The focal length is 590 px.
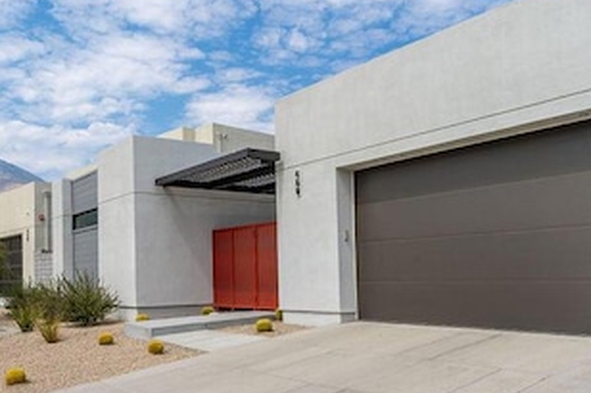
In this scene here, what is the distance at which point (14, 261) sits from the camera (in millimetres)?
24463

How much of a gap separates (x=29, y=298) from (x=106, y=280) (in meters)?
2.24

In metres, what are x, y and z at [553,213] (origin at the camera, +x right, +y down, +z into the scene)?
(3.71, 0.29, 9.10)

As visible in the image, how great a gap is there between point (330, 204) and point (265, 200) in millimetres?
7353

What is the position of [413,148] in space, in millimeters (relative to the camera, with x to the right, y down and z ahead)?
(1989, -786, 10657)

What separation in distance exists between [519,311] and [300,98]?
20.2ft

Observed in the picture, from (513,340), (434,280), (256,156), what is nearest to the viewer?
(513,340)

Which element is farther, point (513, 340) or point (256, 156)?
point (256, 156)

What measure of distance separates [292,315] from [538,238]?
5224 mm

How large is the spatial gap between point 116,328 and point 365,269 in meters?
6.50

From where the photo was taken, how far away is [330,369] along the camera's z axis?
796 cm

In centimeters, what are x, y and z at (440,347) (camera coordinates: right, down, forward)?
(206, 220, 861)

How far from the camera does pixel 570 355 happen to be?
24.7 ft

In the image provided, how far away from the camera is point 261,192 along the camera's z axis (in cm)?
1870

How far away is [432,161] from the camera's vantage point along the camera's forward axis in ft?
35.5

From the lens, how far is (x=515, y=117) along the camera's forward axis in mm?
9338

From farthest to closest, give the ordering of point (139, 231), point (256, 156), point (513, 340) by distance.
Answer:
point (139, 231) > point (256, 156) > point (513, 340)

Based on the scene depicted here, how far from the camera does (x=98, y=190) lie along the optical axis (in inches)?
709

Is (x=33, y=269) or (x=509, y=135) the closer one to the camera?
(x=509, y=135)

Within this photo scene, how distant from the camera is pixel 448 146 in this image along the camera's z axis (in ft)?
34.0

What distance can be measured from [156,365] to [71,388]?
156 cm

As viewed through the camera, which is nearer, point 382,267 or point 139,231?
point 382,267

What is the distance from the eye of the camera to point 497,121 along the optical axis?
9.54 meters
